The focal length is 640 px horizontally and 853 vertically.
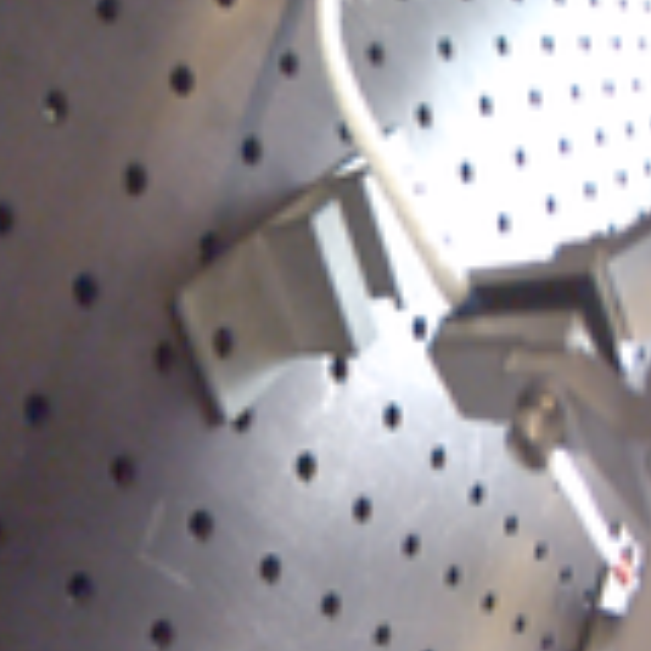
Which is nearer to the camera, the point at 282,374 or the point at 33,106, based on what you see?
the point at 33,106

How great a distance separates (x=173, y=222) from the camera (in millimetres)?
157

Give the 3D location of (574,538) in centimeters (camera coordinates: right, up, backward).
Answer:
(11.2, -7.1, -26.6)

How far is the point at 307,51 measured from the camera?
0.18 meters

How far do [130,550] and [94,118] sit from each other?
80mm

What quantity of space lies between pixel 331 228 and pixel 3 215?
0.08 metres

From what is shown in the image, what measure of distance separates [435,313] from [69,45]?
130 mm

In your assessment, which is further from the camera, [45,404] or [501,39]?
[501,39]

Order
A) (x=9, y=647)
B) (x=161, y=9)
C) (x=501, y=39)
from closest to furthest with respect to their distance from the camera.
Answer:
(x=9, y=647) < (x=161, y=9) < (x=501, y=39)

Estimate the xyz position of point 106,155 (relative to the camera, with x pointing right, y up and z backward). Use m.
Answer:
(-0.053, 0.031, -0.146)

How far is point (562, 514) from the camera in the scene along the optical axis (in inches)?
10.22

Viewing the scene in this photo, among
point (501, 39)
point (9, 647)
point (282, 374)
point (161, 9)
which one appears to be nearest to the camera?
point (9, 647)

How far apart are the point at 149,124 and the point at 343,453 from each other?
9.0 centimetres

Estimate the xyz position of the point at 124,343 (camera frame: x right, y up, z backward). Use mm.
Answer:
(-48, -3, -149)

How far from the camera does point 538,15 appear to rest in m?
0.25

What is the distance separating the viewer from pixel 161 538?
154mm

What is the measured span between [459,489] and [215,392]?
0.10 m

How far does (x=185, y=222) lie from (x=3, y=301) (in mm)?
49

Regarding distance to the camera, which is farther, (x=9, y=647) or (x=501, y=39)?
(x=501, y=39)

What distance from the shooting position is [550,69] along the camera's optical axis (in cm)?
25.8

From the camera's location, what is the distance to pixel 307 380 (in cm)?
18.1

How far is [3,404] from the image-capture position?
131 millimetres

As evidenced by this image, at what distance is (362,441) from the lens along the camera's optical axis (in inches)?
7.58
